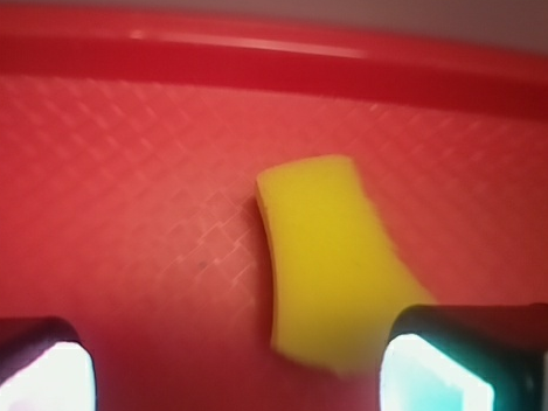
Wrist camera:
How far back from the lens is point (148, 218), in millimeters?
Approximately 125 mm.

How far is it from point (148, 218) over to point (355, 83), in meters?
The distance is about 0.088 m.

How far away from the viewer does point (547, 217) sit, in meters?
The camera is 0.150 m from point (547, 217).

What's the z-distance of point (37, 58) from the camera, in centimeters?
Roughly 12.5 cm from the viewpoint.

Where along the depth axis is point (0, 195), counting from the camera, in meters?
It's 0.118 m away.

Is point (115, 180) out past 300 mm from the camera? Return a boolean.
false

